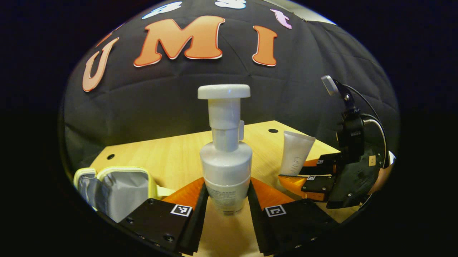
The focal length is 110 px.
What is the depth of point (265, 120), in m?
0.72
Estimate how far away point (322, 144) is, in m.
0.44
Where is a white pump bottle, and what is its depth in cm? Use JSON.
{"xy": [224, 157], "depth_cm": 8.9}
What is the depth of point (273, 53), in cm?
47.9
